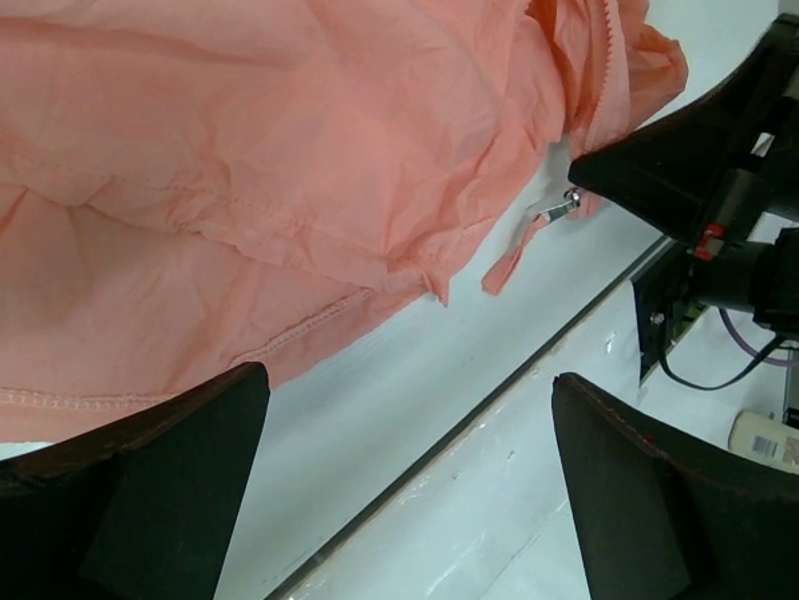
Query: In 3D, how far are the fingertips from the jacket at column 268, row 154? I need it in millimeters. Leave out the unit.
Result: 117
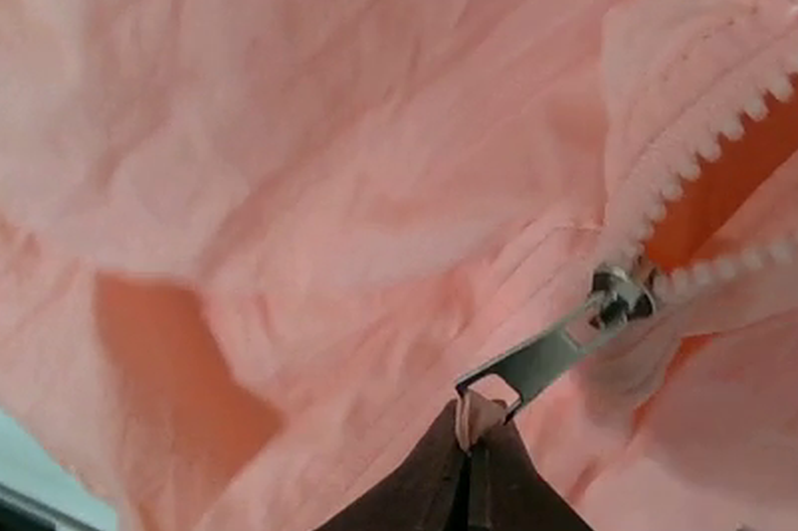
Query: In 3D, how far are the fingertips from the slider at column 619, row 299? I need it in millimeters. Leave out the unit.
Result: 37
